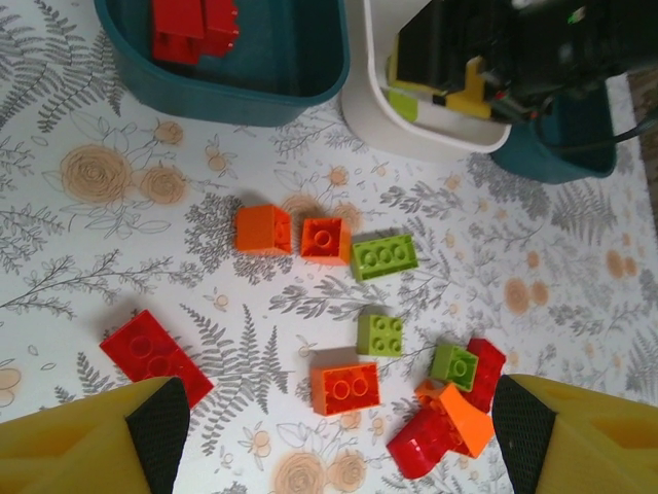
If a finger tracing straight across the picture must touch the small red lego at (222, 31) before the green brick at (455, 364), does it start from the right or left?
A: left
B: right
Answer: A
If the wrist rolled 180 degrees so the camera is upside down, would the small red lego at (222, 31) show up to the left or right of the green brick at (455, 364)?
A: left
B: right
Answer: B
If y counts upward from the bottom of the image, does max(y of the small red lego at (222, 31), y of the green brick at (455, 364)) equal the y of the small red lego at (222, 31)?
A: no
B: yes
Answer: B
